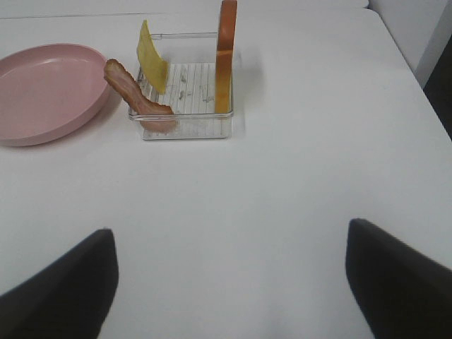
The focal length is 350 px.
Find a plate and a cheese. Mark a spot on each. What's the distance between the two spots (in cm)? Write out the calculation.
Plate: pixel (46, 92), depth: about 53.8 cm
Cheese: pixel (152, 59), depth: about 52.7 cm
Offset across the image: about 16.9 cm
Depth offset = 53.8 - 52.7 = 1.1 cm
Distance = sqrt(offset across the image^2 + depth offset^2) = sqrt(16.9^2 + 1.1^2) = 16.9 cm
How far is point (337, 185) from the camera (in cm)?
41.9
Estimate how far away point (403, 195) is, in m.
0.407
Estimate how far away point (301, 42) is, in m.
0.614
